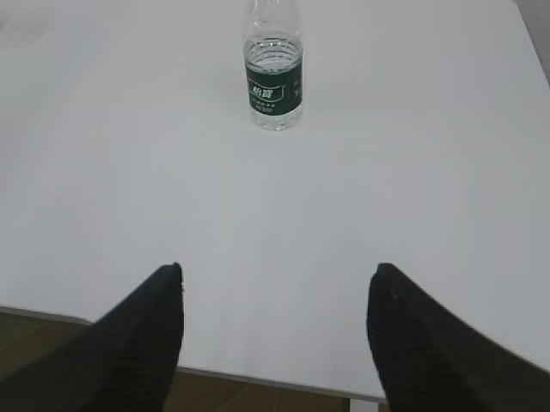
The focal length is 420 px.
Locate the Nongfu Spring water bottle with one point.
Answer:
(274, 73)

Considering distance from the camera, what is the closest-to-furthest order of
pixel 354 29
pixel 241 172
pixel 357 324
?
1. pixel 357 324
2. pixel 241 172
3. pixel 354 29

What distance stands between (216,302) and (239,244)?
0.186 feet

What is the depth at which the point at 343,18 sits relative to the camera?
60.4 centimetres

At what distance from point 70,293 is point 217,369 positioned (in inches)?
5.49

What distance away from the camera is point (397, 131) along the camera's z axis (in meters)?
0.47

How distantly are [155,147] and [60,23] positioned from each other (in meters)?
0.29

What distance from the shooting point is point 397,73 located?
1.736 feet

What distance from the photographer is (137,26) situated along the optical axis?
58.8cm

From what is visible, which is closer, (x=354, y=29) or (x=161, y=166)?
(x=161, y=166)

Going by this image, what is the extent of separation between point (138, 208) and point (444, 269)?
0.28 meters

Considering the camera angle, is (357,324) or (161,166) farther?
(161,166)

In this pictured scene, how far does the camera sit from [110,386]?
0.07 m

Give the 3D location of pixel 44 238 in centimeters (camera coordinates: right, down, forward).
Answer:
(-20.9, 4.3, 38.1)

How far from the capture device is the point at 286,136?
46.2 cm

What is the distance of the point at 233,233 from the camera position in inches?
15.13

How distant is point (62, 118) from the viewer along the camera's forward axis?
476 mm

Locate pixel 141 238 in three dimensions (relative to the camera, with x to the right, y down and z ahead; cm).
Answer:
(-12.2, 4.3, 38.1)
